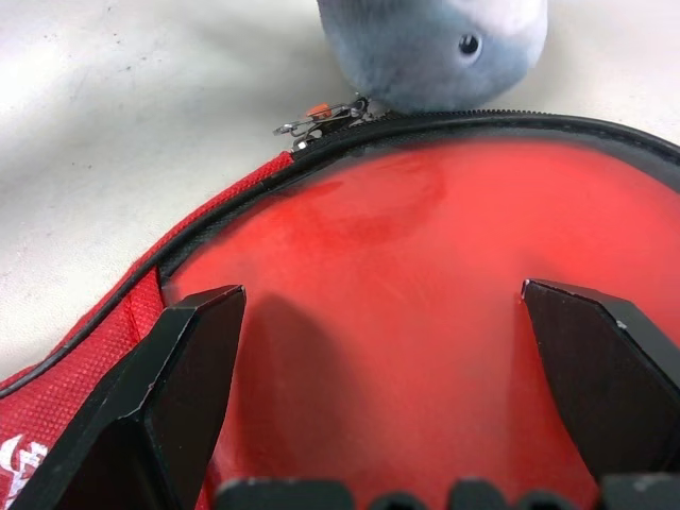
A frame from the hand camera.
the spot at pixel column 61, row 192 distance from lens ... 15.3 centimetres
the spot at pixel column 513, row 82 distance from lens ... 13.2 centimetres
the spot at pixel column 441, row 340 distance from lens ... 9.9 centimetres
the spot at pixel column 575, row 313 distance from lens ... 8.0 centimetres
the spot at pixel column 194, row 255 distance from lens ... 11.8 centimetres
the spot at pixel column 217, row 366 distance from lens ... 8.2 centimetres
